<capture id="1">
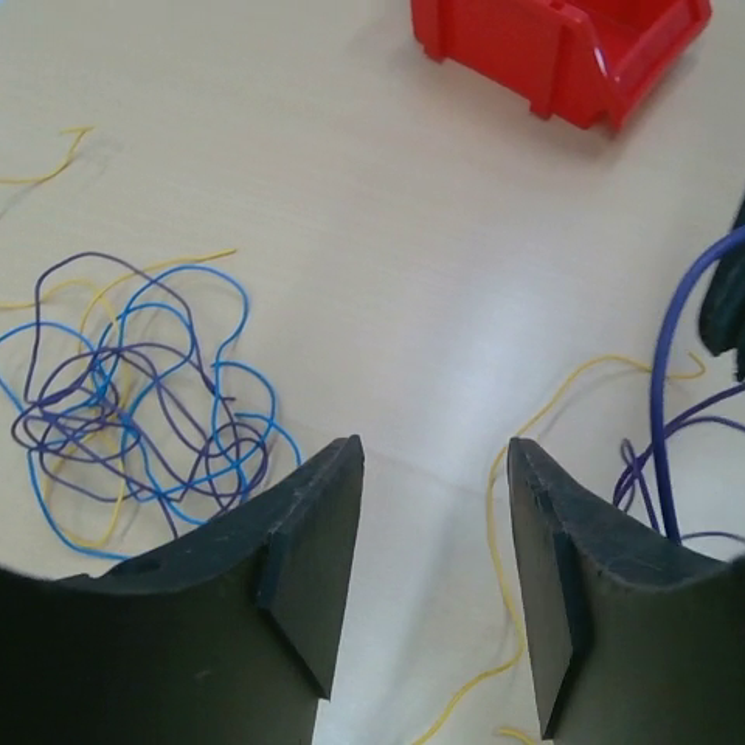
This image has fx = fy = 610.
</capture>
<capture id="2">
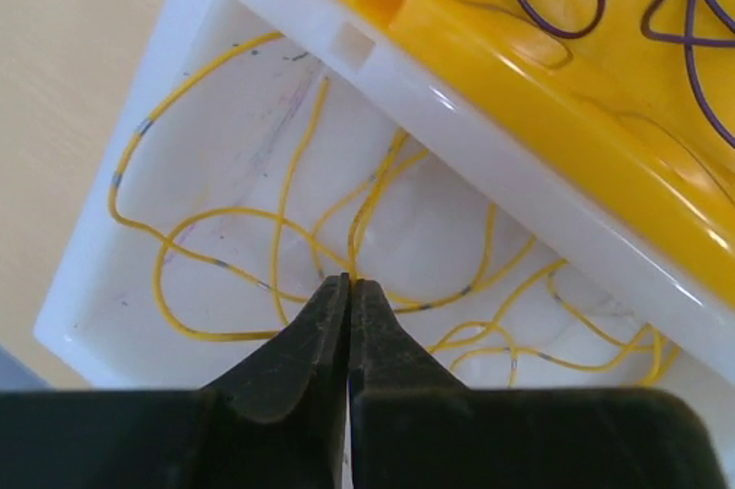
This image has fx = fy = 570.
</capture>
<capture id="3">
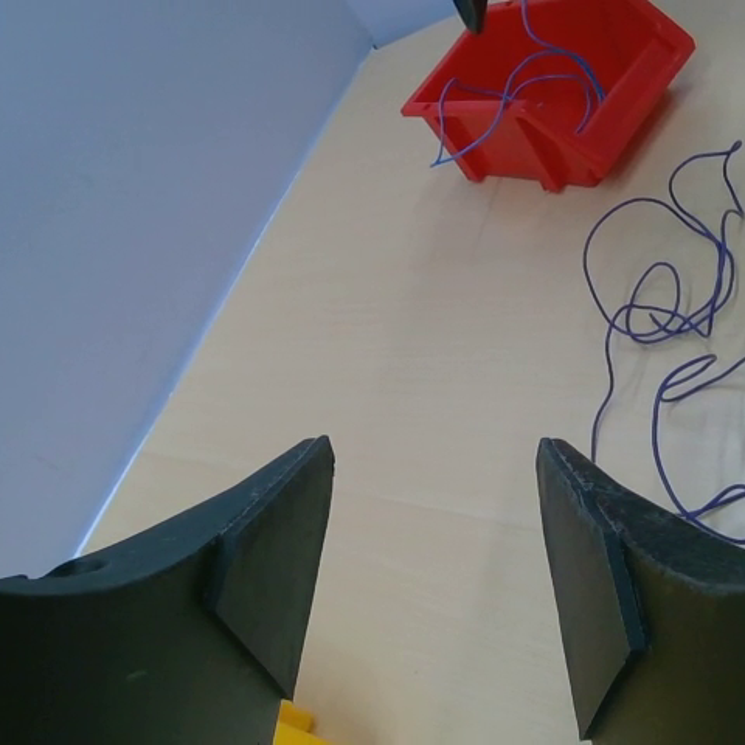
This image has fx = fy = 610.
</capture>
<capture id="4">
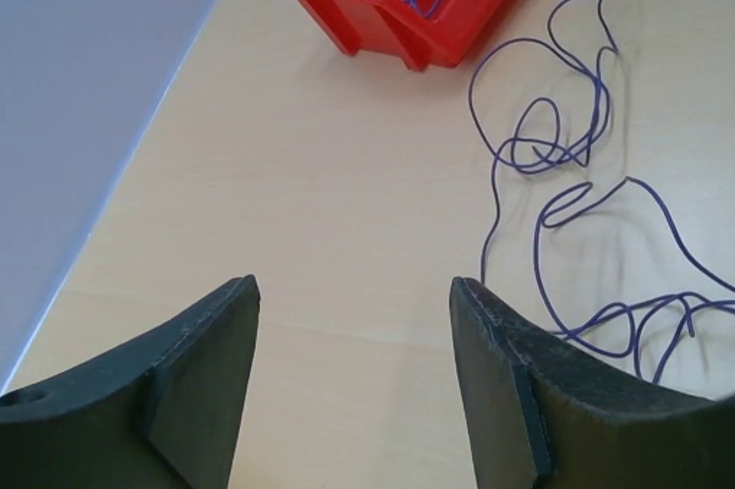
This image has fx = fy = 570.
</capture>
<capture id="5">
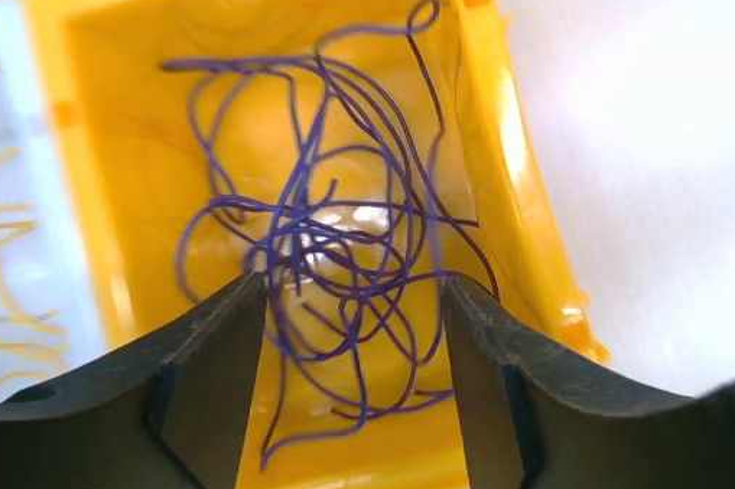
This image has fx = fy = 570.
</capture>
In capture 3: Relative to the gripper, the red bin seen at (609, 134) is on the right.
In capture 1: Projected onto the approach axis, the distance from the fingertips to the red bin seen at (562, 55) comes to 28.8cm.
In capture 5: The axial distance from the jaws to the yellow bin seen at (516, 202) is 1.5cm.
